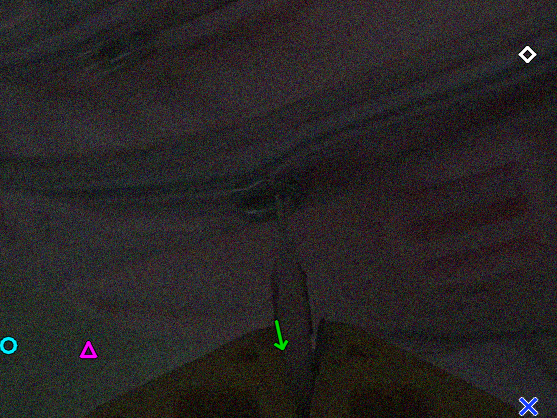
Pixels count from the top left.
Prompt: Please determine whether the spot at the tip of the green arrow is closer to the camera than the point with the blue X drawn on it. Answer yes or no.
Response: yes

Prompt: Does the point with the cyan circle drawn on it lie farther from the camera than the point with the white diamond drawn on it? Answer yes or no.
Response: yes

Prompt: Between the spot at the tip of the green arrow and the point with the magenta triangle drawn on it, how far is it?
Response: Close to 0.186 m.

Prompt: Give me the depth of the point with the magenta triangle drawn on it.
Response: Around 0.244 m.

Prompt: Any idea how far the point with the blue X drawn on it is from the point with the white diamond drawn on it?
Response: Looks like 0.120 m.

